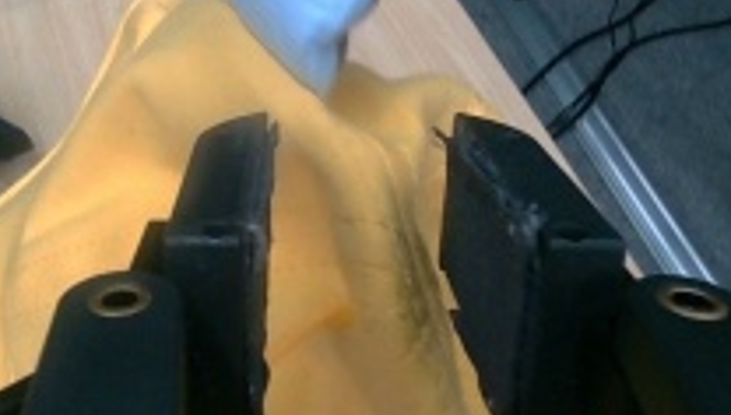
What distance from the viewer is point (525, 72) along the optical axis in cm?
143.2

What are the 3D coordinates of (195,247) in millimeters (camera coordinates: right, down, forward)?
(-17, 4, 73)

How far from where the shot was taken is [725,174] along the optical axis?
4.791ft

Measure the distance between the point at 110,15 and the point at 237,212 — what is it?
45.0 cm

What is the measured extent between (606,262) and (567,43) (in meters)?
1.503

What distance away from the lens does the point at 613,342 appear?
3.10 inches

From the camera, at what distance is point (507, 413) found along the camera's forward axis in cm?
8.5

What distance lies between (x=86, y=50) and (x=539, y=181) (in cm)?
43.4

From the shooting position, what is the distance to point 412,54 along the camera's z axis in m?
0.540

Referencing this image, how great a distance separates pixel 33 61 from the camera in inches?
17.65

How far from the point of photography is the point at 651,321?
0.071m

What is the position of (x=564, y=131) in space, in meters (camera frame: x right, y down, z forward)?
(0.346, -0.136, 1.387)

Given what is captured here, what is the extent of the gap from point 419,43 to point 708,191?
3.445ft

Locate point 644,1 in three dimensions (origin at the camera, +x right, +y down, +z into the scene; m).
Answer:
(0.575, -0.429, 1.623)

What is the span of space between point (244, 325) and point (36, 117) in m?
0.405

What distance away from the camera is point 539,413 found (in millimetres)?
84

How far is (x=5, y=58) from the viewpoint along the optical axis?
443 mm
